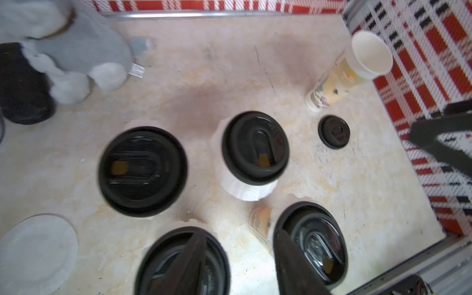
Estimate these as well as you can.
offset from gripper axis to the black lid at x=254, y=144 = right by 2 centimetres; up by 0 centimetres
the cup at x=364, y=62 ahead of fingertips along the gripper's axis = 29 centimetres
required vertical fingertip shift to the cup at x=364, y=62, wrist frame = up by 8 centimetres
the black lid at x=254, y=144 offset from the jaw tips along pointing direction = 11 centimetres
the cup at x=364, y=62 lateral side relative to the gripper = right
